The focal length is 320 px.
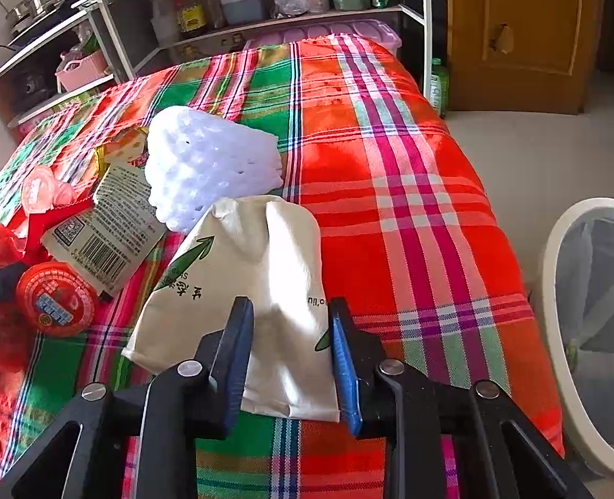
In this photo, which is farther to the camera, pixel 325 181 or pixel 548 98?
pixel 548 98

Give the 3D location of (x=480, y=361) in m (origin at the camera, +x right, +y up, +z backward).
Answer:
(0.070, -0.046, -0.110)

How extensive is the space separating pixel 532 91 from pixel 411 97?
1.232 metres

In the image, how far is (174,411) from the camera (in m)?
0.061

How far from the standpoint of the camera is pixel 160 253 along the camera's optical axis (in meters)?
0.171

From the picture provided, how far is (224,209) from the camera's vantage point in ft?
0.435

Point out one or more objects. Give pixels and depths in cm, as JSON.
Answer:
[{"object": "small round red-lidded cup", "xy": [58, 301], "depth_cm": 12.8}, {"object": "cream paper pouch", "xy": [246, 273], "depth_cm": 13.0}]

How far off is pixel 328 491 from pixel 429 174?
16.7 cm

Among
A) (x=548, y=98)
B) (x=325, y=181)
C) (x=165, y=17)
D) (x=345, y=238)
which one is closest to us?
(x=345, y=238)

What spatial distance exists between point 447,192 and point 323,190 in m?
0.071

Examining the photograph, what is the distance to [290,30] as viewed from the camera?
1002 millimetres

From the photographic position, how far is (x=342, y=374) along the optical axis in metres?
0.088

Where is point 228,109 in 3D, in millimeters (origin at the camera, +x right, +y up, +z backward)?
(-70, 126, -264)

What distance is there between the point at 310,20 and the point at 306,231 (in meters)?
1.208

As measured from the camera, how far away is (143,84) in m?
0.351

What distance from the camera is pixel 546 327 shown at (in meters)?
0.152

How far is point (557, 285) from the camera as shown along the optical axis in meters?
0.169
